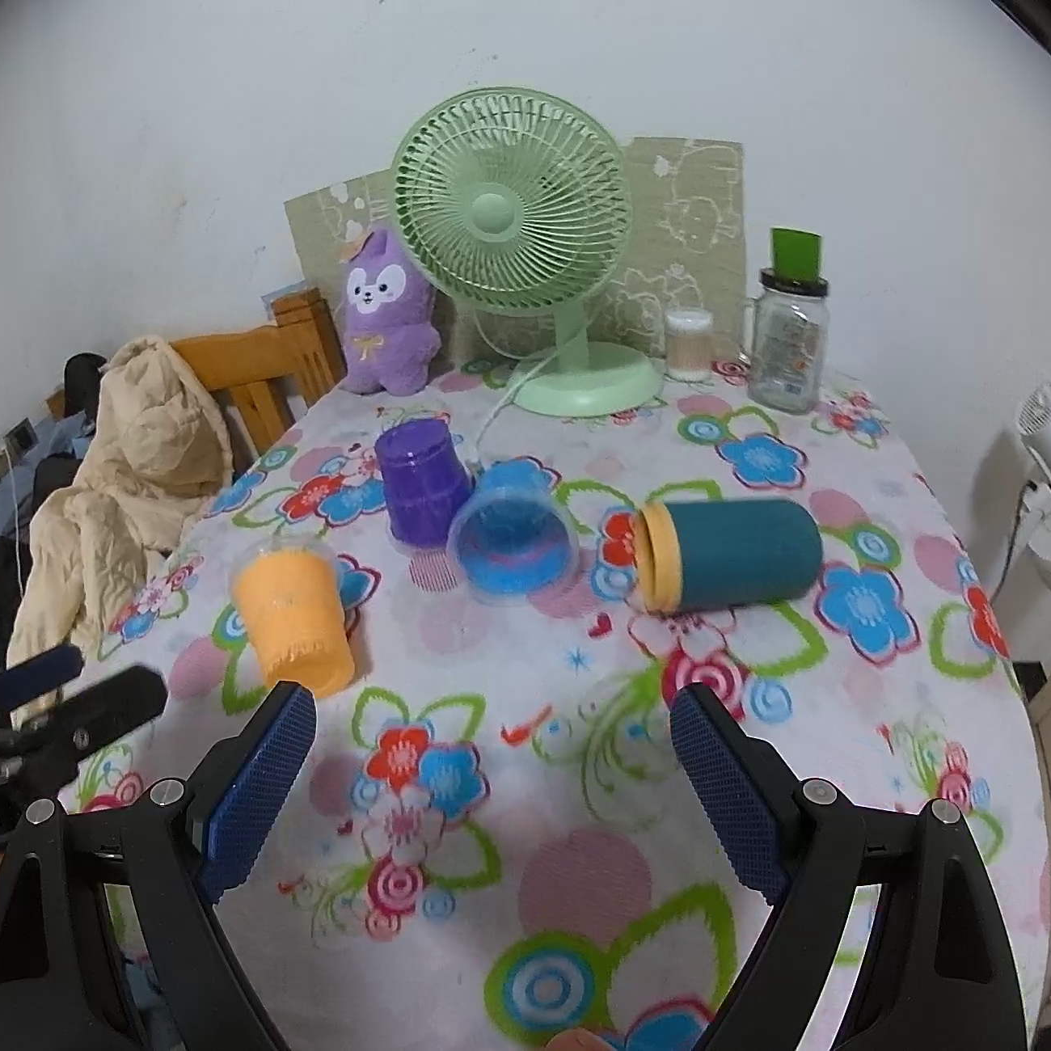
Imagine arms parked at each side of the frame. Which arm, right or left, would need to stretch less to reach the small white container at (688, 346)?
right
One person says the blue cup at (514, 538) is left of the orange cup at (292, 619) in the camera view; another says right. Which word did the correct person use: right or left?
right
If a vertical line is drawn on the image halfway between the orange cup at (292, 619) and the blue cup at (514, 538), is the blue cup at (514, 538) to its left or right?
right
